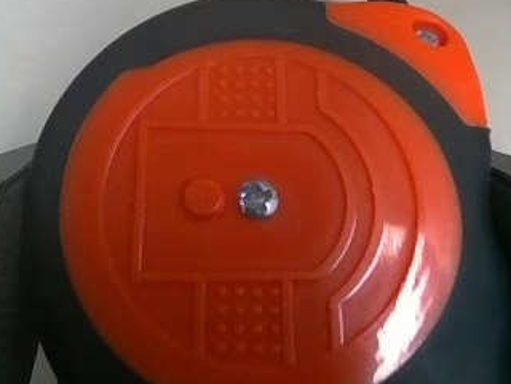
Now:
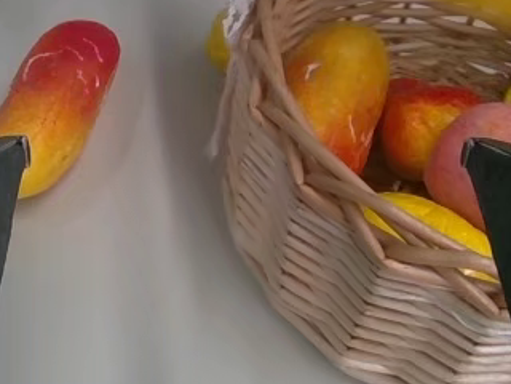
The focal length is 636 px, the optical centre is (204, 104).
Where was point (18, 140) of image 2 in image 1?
on the gripper
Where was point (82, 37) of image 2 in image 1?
out of view
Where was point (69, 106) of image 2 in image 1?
out of view
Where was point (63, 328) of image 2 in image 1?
out of view
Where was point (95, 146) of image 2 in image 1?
out of view
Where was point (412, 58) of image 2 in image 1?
out of view
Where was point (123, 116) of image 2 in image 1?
out of view
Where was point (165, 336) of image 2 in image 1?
out of view
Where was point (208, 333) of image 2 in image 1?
out of view
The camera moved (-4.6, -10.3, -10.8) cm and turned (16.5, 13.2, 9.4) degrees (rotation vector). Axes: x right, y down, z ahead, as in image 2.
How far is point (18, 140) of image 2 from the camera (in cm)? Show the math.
Match in image 1: it moves with the camera, so can't triangulate
Depth by eye ≈ 9.5 cm
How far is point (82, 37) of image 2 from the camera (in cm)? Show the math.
Match in image 1: out of view, so can't triangulate
Depth by eye ≈ 31.5 cm
